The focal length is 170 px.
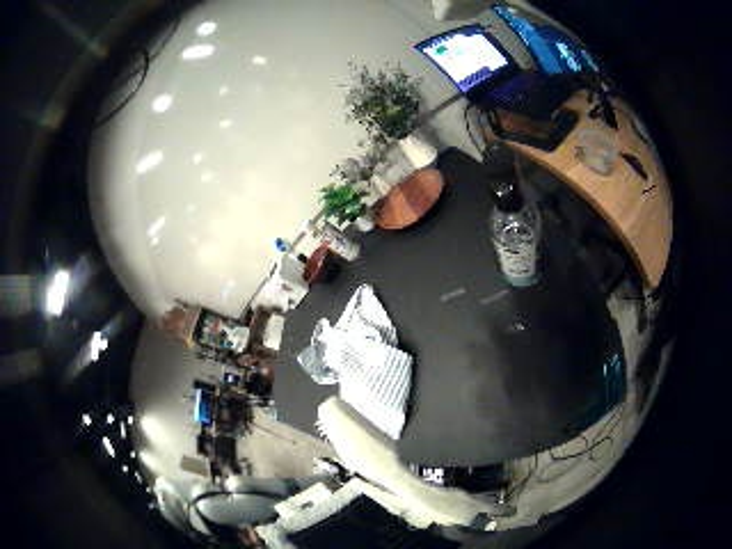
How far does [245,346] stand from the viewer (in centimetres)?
124.0

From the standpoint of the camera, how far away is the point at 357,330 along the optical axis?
1.329 ft

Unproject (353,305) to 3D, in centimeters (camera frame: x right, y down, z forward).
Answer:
(-3.3, 9.7, 49.1)

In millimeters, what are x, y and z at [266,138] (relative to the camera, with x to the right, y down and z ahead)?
(-417, -566, 549)

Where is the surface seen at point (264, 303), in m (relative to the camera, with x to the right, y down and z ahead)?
(-0.984, 0.308, 1.532)

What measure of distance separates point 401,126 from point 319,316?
744 mm

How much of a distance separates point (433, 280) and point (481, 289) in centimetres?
11.1

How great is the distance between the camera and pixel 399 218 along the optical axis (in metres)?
0.518

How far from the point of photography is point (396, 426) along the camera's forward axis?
247mm

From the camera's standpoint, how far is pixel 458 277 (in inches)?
13.00

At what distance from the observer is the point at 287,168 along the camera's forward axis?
2.179 feet

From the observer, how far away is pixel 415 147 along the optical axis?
0.494 metres

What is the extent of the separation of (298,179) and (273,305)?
1280 mm

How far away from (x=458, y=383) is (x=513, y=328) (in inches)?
5.04

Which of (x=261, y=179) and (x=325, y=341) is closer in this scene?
(x=325, y=341)

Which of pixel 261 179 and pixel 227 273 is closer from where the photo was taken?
pixel 261 179

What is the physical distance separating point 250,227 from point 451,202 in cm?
103.0

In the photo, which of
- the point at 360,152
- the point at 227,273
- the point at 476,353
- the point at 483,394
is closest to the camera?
the point at 483,394

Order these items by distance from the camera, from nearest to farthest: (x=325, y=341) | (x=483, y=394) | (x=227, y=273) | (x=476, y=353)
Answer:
(x=483, y=394), (x=476, y=353), (x=325, y=341), (x=227, y=273)

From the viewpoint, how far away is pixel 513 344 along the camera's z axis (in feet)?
0.662

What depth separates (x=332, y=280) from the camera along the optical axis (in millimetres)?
726

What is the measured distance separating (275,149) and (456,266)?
0.817 meters
